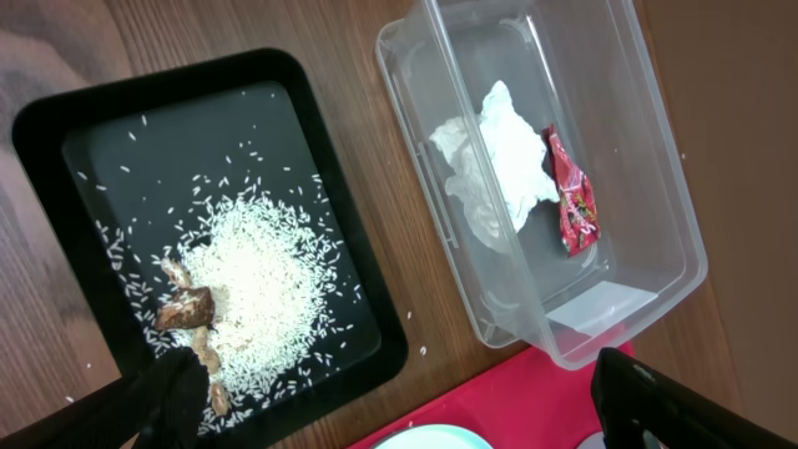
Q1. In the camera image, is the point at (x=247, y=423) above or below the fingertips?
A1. below

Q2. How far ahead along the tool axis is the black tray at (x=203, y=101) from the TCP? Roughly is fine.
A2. 25 cm

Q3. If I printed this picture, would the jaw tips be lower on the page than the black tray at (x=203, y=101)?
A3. yes

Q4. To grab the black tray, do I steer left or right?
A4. left

